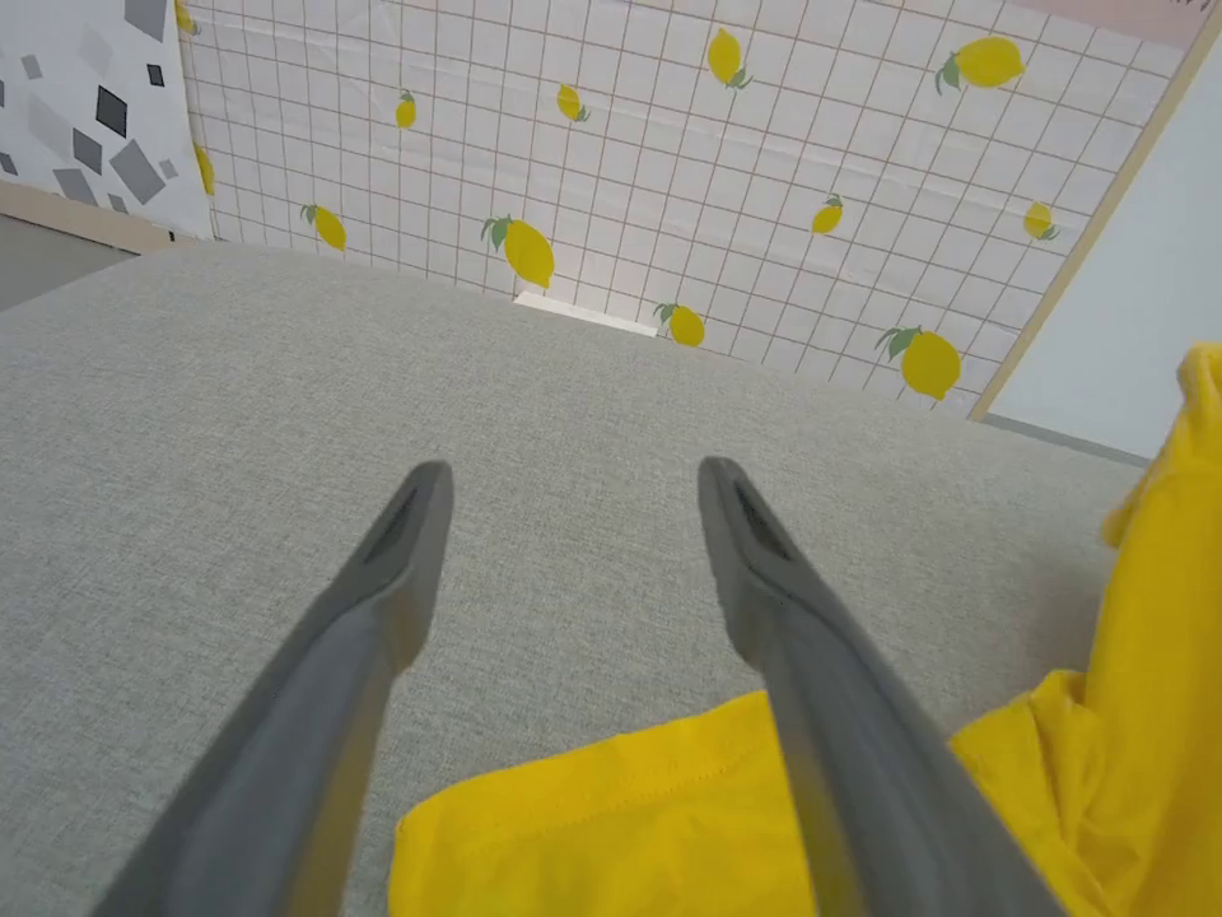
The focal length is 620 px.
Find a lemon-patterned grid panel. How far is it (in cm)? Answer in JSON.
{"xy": [694, 164], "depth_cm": 78.3}
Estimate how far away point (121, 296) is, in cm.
35.8
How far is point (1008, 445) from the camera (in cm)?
37.2
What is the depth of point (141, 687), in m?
0.172
